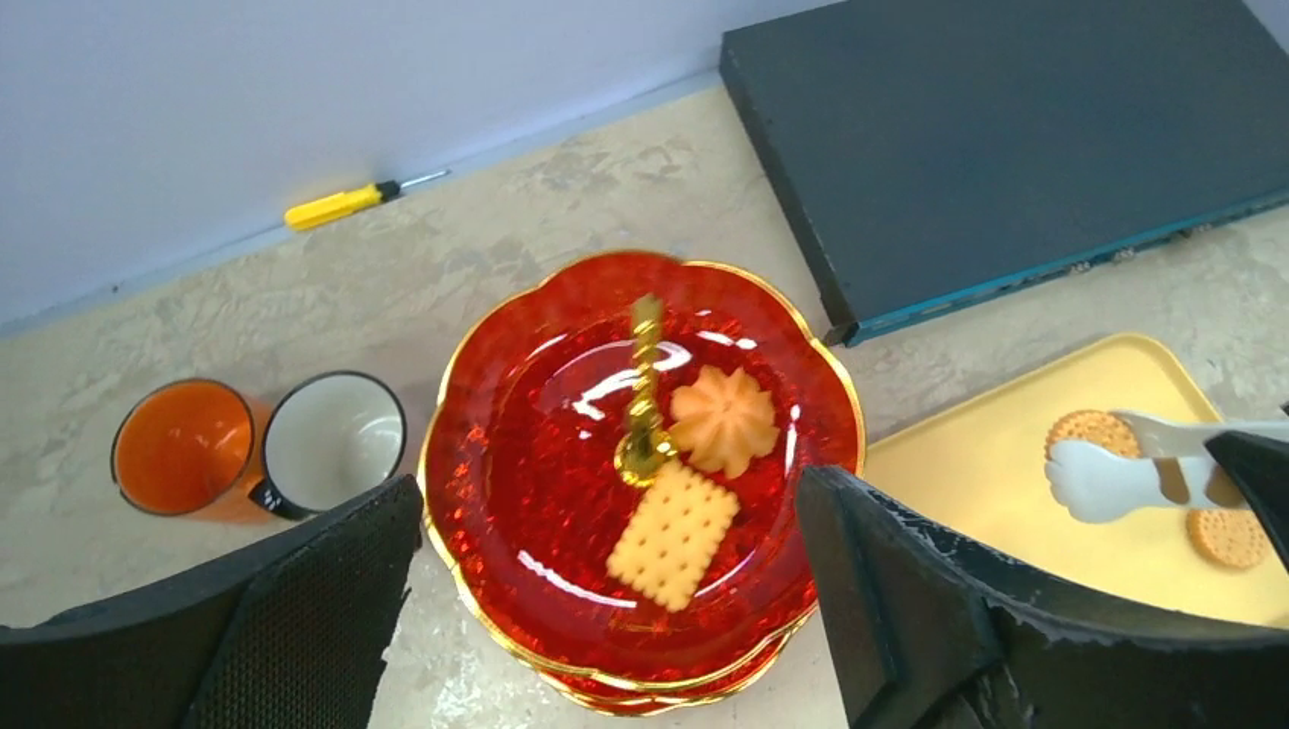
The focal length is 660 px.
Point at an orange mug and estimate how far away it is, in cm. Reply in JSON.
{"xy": [190, 433], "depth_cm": 43.9}
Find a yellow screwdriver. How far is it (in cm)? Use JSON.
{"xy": [338, 205], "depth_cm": 55.5}
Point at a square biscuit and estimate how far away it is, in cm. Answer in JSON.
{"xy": [674, 535], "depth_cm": 23.8}
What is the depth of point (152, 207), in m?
0.50
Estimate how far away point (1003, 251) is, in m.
0.48
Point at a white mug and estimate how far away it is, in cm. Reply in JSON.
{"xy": [338, 421], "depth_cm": 43.5}
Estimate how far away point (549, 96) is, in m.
0.57
